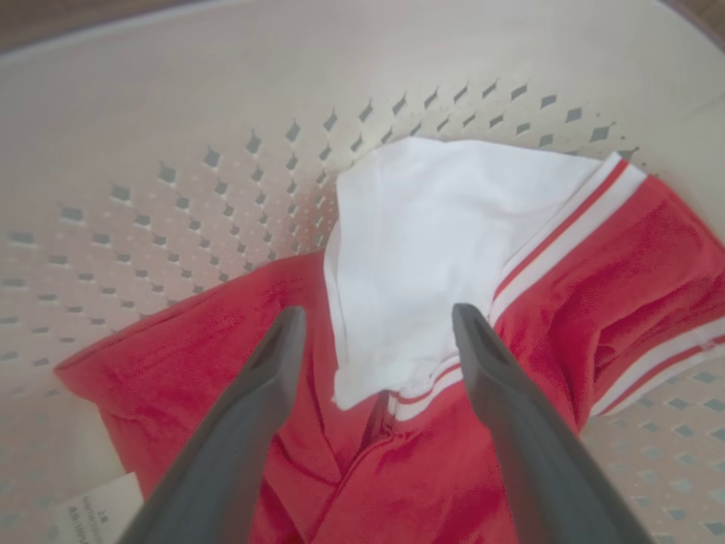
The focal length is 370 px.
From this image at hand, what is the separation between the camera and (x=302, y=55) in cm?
10.6

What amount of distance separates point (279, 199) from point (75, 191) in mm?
69

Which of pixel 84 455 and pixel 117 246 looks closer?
pixel 117 246

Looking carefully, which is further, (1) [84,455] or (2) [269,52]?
(1) [84,455]

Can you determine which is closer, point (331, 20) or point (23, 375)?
point (331, 20)

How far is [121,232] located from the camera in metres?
0.131

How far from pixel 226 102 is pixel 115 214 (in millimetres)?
53

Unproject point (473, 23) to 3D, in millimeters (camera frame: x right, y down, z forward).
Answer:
(35, -78, 114)

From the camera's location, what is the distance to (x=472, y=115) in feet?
0.472

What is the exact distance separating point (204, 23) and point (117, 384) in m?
0.169

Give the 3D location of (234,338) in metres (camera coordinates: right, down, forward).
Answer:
(-0.066, 0.034, 0.193)

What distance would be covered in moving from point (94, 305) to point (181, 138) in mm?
92

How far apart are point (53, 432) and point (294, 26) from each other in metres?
0.209

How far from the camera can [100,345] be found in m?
0.179

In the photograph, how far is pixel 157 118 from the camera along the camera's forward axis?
102mm

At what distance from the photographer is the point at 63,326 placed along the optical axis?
0.514 ft

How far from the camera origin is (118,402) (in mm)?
181

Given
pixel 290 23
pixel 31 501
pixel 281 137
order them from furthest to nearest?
pixel 31 501, pixel 281 137, pixel 290 23

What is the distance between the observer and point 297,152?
139mm

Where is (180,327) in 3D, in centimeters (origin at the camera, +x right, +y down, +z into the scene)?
(-9.2, 2.8, 18.9)

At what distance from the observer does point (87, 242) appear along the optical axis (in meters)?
0.127

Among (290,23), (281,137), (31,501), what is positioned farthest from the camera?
(31,501)

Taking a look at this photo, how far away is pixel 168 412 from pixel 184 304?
0.054 meters
